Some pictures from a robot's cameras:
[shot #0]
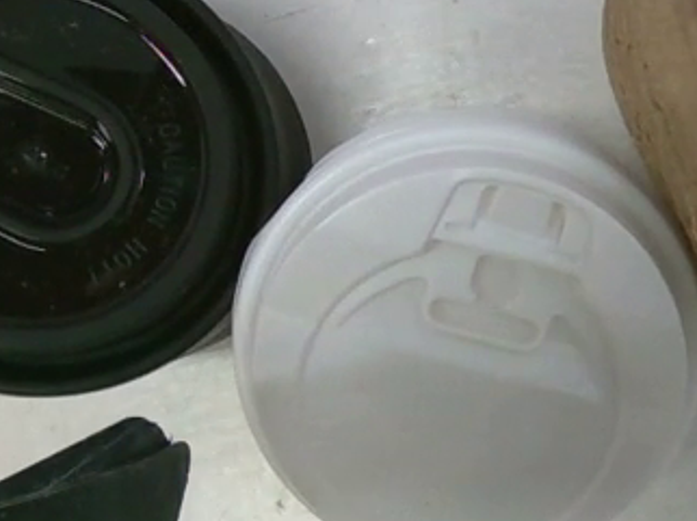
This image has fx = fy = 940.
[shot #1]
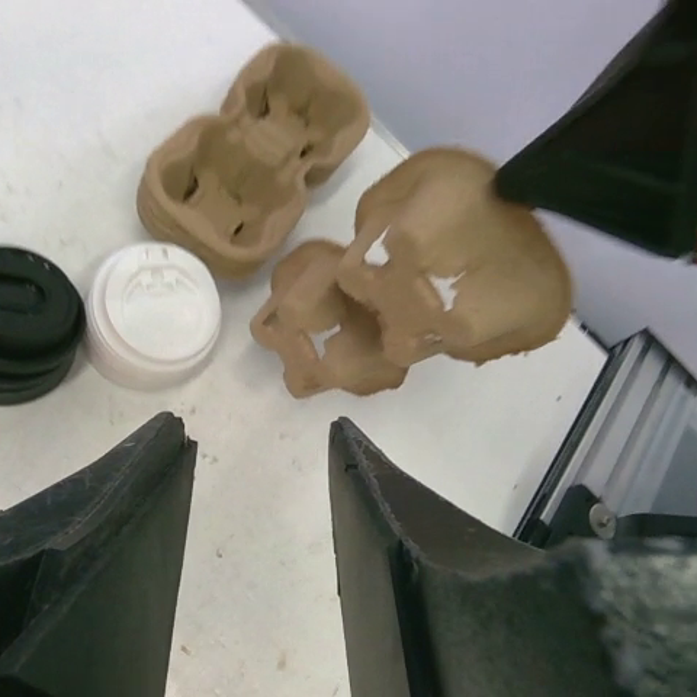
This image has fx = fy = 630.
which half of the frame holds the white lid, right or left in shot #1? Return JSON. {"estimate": "left"}
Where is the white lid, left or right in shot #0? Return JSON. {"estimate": "right"}
